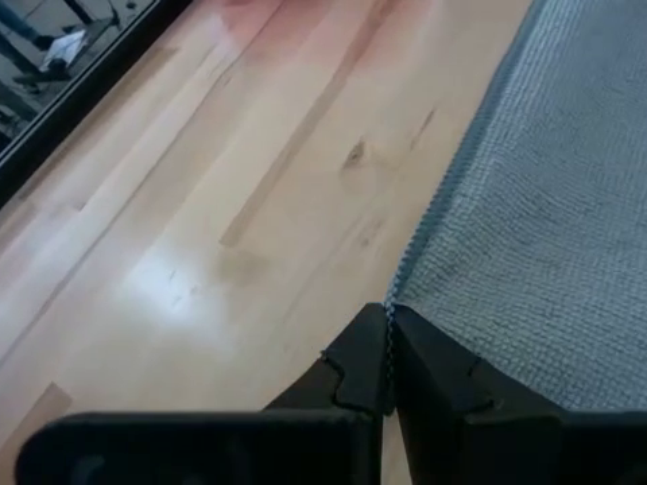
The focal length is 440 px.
- What distance is the spot at pixel column 550, row 50 from the camera at? Answer in a sentence.
- It's about 20.1 cm away.
- Say the depth of the spot at pixel column 90, row 119. Answer in a sentence.
- It's roughly 38.7 cm from the lens.
- Depth-wise, the spot at pixel column 112, row 236 or the spot at pixel column 626, row 384: which comes first? Tell me briefly.
- Looks like the spot at pixel column 626, row 384.
